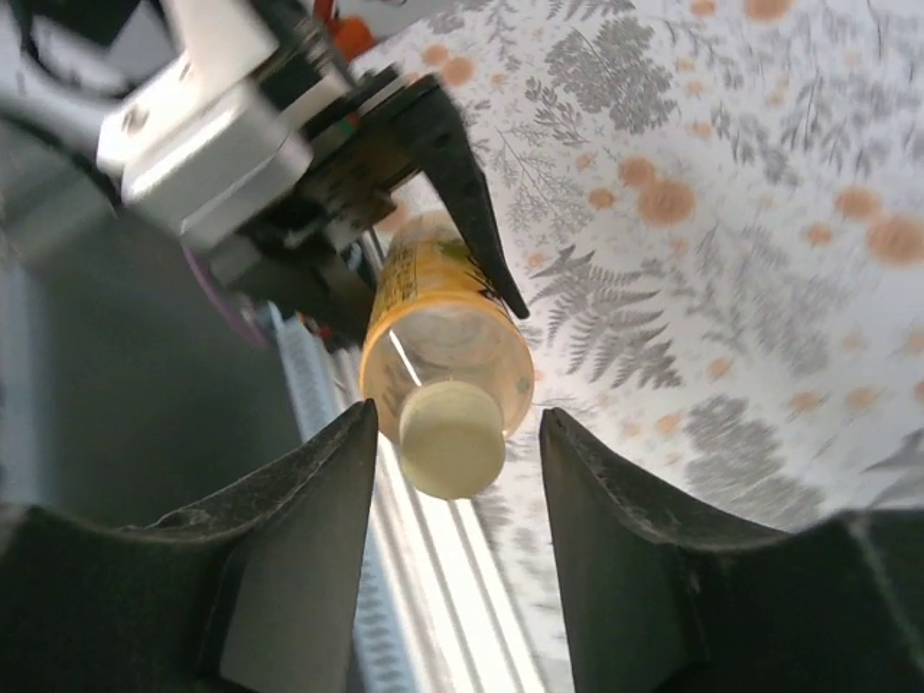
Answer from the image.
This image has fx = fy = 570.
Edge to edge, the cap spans 1.1 in.
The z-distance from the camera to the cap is 6.1 in.
